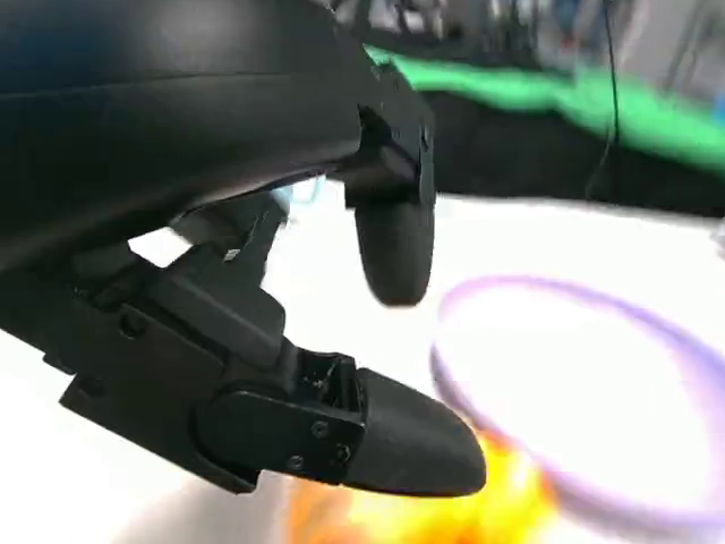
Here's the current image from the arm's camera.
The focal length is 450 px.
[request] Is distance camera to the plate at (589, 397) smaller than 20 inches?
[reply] Yes
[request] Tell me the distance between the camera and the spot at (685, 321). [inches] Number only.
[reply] 14.6
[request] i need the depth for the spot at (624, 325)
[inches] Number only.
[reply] 12.9
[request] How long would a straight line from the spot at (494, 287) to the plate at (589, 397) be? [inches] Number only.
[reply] 3.9
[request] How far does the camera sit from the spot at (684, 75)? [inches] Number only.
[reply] 49.3
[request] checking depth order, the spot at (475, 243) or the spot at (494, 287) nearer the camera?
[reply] spot at (494, 287)
